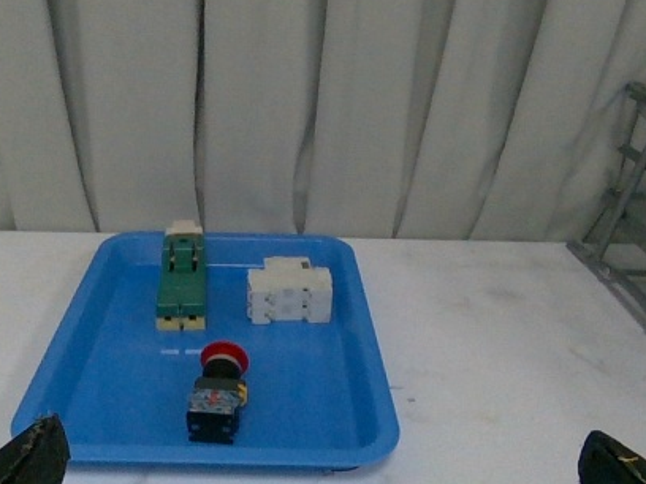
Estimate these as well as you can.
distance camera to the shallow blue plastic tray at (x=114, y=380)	0.497 metres
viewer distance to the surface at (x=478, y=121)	0.696 metres
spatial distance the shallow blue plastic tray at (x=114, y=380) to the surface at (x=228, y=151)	0.287 metres
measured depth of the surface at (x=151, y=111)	0.649 metres
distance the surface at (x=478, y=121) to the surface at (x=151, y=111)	0.343 metres
